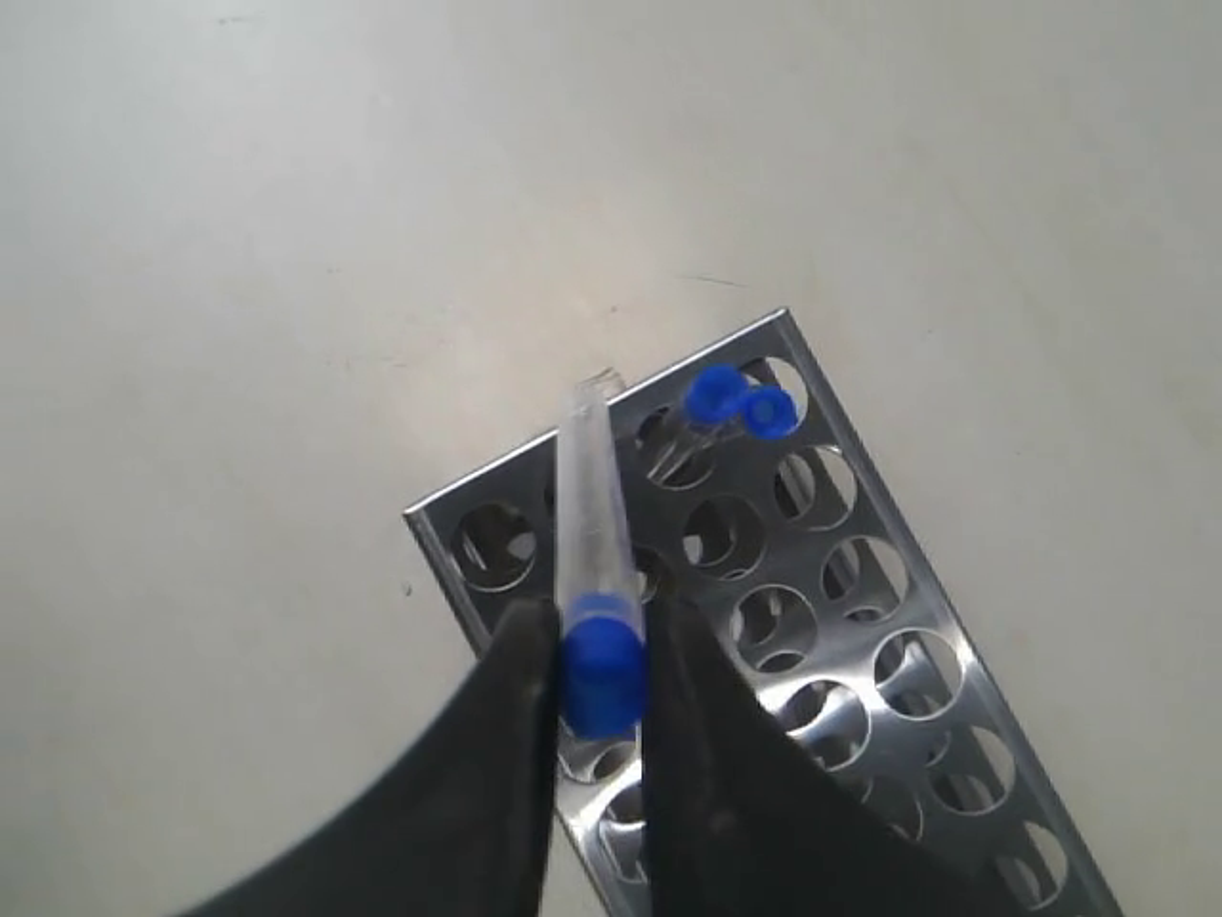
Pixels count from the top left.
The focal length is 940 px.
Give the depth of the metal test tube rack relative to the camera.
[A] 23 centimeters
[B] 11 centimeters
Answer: [A]
